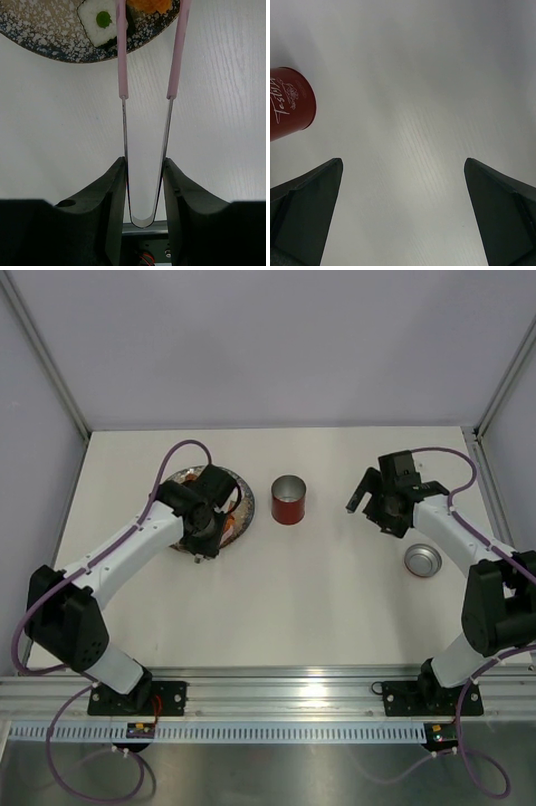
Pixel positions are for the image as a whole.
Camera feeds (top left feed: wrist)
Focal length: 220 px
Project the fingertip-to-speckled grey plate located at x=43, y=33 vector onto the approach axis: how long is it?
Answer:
14.4 cm ahead.
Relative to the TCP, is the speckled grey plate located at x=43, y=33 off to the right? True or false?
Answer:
false
